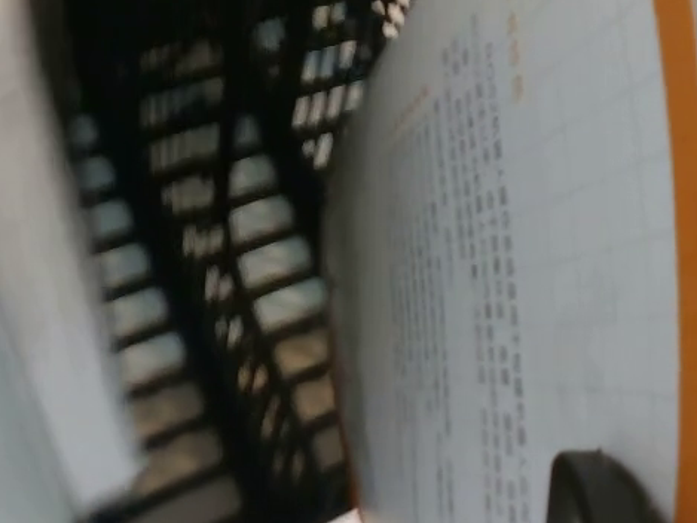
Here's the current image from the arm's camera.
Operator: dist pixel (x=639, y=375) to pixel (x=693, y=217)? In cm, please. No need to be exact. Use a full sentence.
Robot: The distance separating pixel (x=639, y=375) and pixel (x=693, y=217) is roughly 2 cm.
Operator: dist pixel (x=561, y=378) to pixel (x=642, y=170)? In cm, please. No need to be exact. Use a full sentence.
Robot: The distance separating pixel (x=561, y=378) and pixel (x=642, y=170) is roughly 3 cm.
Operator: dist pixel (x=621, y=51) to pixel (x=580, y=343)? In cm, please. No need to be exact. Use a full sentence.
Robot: The distance separating pixel (x=621, y=51) and pixel (x=580, y=343) is roughly 4 cm.
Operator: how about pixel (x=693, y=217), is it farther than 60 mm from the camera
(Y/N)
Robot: Y
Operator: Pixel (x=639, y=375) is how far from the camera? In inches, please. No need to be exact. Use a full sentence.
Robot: The depth of pixel (x=639, y=375) is 4 in.
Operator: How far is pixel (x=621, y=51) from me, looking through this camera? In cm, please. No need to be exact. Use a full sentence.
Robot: Pixel (x=621, y=51) has a depth from the camera of 11 cm.
